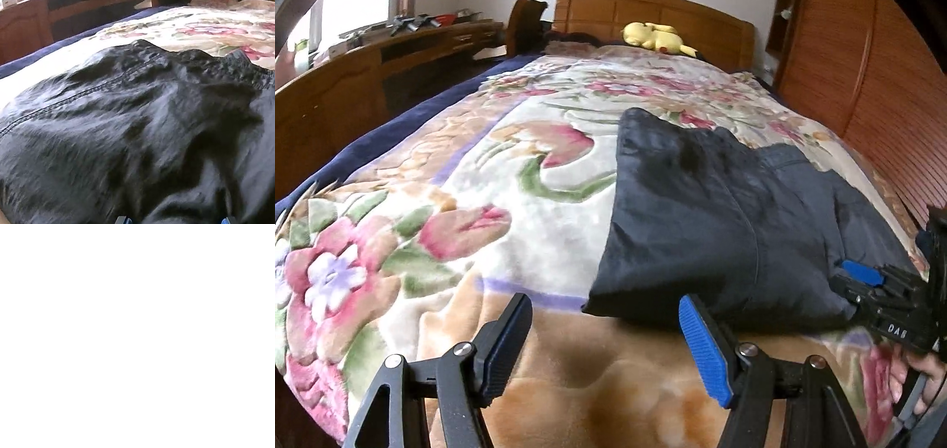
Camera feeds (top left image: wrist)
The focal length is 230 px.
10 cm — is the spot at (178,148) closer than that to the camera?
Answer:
Nope
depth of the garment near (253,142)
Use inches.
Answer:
6.7 in
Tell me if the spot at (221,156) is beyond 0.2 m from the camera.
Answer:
Nope
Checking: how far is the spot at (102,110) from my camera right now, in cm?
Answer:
22.2 cm
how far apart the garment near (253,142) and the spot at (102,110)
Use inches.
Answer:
5.4 in
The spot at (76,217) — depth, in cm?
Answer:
13.0 cm
